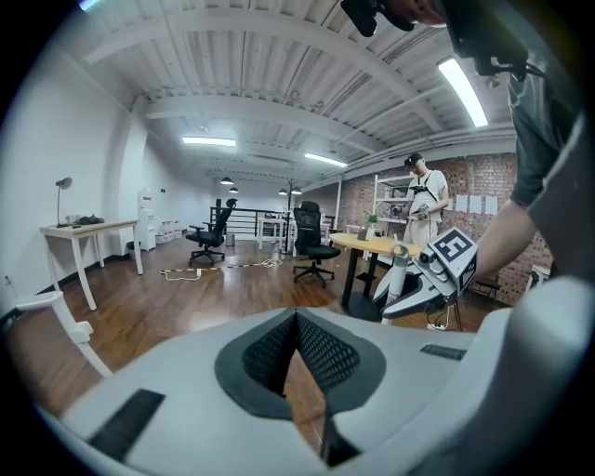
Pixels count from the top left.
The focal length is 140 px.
Operator: Which is the closer of the two, the surface at [397, 198] or the surface at [375, 195]? Reply in plain English.
Robot: Of the surface at [397, 198] and the surface at [375, 195], nearest the camera position is the surface at [397, 198].
Operator: What distance is there between the surface at [187, 248] and the surface at [397, 198] (m)? Reply in plain English.
Robot: The distance of the surface at [187, 248] from the surface at [397, 198] is about 5.12 m.
Operator: Looking at this photo, is the surface at [359, 128] or the surface at [369, 145] farther from where the picture was taken? Reply in plain English.
Robot: Of the surface at [359, 128] and the surface at [369, 145], the more distant from the viewpoint is the surface at [369, 145].
Operator: Camera distance of the surface at [277, 306] (m)? Reply in plain English.
Robot: Seen from the camera, the surface at [277, 306] lies at a depth of 1.51 m.
